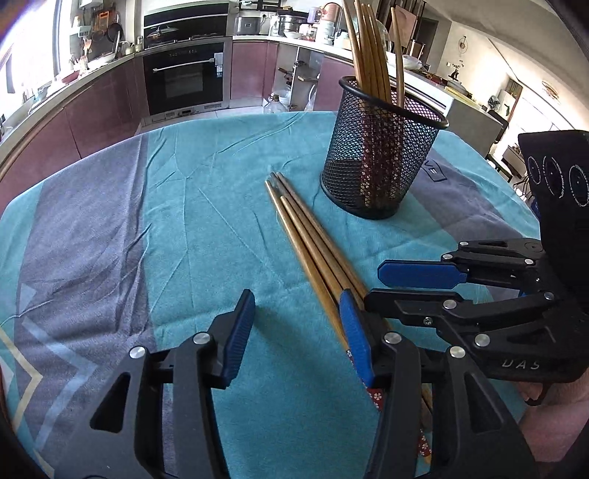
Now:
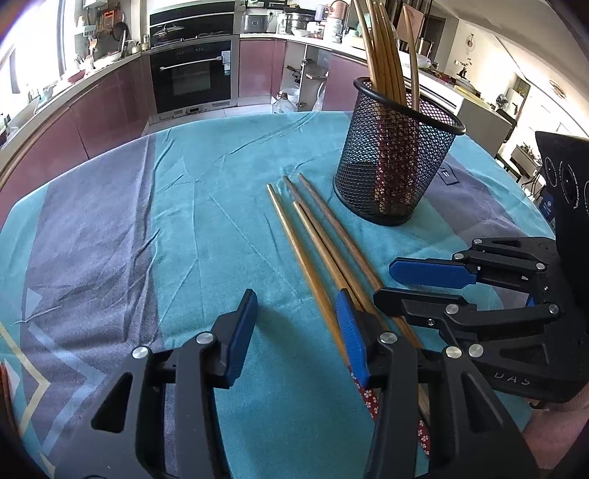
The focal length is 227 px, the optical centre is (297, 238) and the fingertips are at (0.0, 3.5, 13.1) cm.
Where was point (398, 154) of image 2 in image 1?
[383, 149]
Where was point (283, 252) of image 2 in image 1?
[271, 245]
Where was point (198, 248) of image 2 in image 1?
[188, 241]
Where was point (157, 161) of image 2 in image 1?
[149, 159]
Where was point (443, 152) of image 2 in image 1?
[426, 147]
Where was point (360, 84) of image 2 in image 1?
[345, 83]
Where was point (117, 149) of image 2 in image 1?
[110, 148]
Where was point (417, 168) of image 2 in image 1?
[401, 162]
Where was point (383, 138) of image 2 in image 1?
[367, 134]
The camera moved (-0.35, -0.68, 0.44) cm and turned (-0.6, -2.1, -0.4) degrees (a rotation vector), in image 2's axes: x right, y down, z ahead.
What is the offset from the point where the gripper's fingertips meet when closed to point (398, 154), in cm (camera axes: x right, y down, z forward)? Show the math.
Match in image 1: (383, 149)
Lens distortion: too large to triangulate
Estimated depth ≈ 13.7 cm
Right of the camera ≈ 7.0 cm
Down from the camera ≈ -5.7 cm
Offset = (right, down, depth) - fingertips = (7.0, -5.7, 13.7) - (0.0, 3.5, 13.1) = (7.0, -9.2, 0.6) cm
Would the fingertips close on that exact spot? no
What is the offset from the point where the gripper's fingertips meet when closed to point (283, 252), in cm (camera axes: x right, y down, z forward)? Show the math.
Match in image 1: (271, 245)
Lens distortion: small
With the camera's turn undone = (271, 245) rotated by (0.6, 2.1, 0.4) degrees = (279, 242)
Shift in y = 242 - 252 = -10 px
Pixels from centre = 242 - 238 = 4 px
Depth = (focal length * move down - pixels from centre * move ahead) / shift = (227 * (-0.68) - 4 * 0.44) / (-10) = (-154.36 - 1.76) / (-10) = -156.12 / (-10) = 15.6 cm
Right of the camera = (x - centre x) * depth / focal length = (283 - 297) * 15.6 / 227 = -1.0 cm
Down from the camera = (y - centre y) * depth / focal length = (252 - 238) * 15.6 / 227 = 1.0 cm
Offset = (right, down, depth) - fingertips = (-1.0, 1.0, 15.6) - (0.0, 3.5, 13.1) = (-1.0, -2.5, 2.5) cm
Would the fingertips close on that exact spot? no
